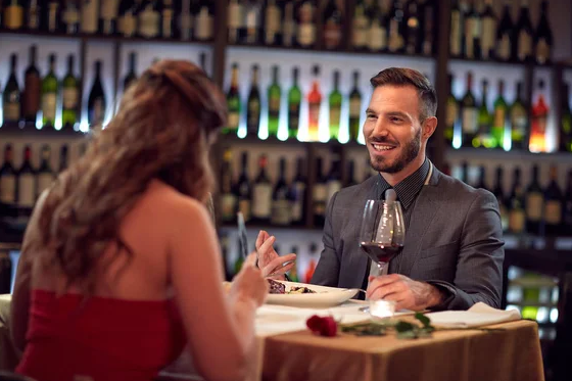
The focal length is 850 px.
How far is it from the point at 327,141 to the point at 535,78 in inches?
50.1

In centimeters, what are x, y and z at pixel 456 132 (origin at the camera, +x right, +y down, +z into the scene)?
(86, -29, 430)

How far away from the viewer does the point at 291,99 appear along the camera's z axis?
4.26m

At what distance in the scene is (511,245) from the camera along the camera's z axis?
4.46 m

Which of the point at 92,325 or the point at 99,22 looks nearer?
the point at 92,325

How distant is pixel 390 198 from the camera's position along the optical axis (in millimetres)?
2382

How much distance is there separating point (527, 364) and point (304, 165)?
2.51 meters

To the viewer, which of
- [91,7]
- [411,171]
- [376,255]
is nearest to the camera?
[376,255]

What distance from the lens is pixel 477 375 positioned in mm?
1645

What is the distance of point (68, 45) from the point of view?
13.7 feet

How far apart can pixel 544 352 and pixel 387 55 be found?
5.15 ft

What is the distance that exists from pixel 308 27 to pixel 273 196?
0.85m

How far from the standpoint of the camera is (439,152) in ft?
13.6

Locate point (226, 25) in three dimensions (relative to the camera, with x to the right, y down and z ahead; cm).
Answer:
(-28, -78, 401)

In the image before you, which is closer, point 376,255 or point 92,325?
point 92,325

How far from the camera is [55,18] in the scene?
4034 mm

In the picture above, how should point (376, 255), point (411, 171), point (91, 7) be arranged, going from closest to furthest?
point (376, 255) → point (411, 171) → point (91, 7)

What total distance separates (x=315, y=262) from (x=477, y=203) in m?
2.13

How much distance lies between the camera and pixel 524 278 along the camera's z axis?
4272 mm

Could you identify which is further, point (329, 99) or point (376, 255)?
point (329, 99)

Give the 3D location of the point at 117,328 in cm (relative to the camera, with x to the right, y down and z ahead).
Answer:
(-26, 21, 130)

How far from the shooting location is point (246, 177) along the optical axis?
13.9 feet

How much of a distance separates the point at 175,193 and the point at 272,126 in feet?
9.60
